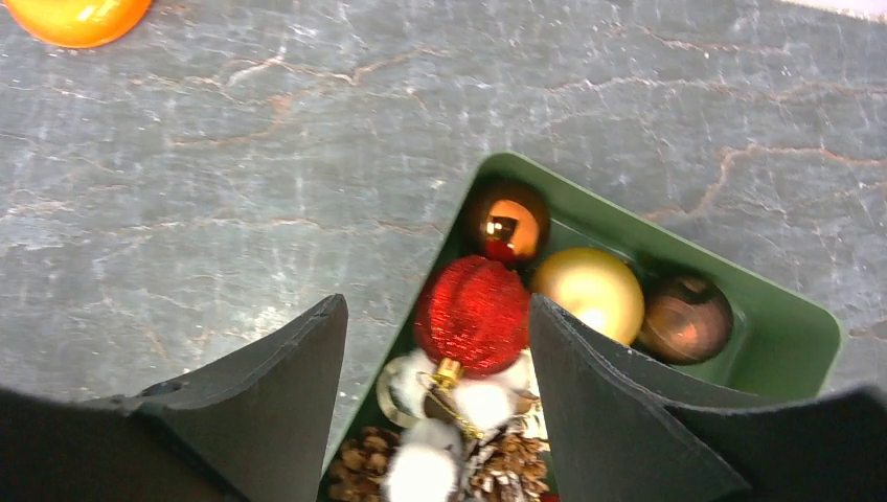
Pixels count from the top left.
[request] Is the gap between the gripper fingertips and the glittery red bauble seen at (472, 307) larger than 3cm, measured in a straight line?
a. Yes
b. No
[reply] a. Yes
[request] What horizontal direction, left or right, takes the matt green tray seen at (774, 361) to the glossy gold bauble seen at (583, 277) in this picture?
a. right
b. left
[reply] b. left
[request] quick one: in the image, would the glossy gold bauble seen at (583, 277) go down or up to get to the matt green tray seen at (774, 361)?
a. up
b. down
[reply] b. down
